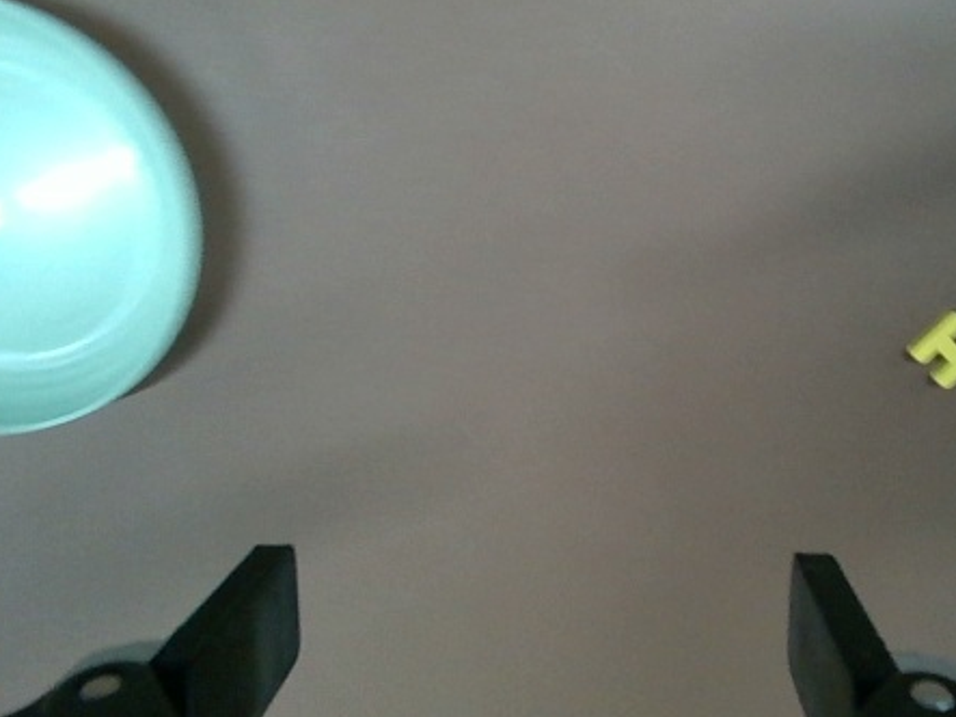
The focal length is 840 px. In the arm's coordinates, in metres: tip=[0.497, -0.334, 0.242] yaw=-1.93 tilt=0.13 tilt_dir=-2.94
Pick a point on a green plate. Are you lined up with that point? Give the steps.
Green plate: at (37, 210)
Spot straight below the gripper: (541, 300)
Error right in the image ≈ -0.233 m
Error up in the image ≈ 0.054 m
Image right, in the arm's axes = (cos(yaw), sin(yaw)) = (cos(-1.93), sin(-1.93)) = (-0.352, -0.936)
Image up, in the arm's axes = (-sin(yaw), cos(yaw)) = (0.936, -0.352)
Move = error right × image right + error up × image up = -0.233 × (-0.352, -0.936) + 0.054 × (0.936, -0.352) = (0.133, 0.199) m
Target = tip + move = (0.497, -0.334) + (0.133, 0.199) = (0.630, -0.135) m
Length of the move = √(0.133² + 0.199²) = 0.239 m
Lined up (within 0.02 m)? 0.239 ≥ 0.02, so no
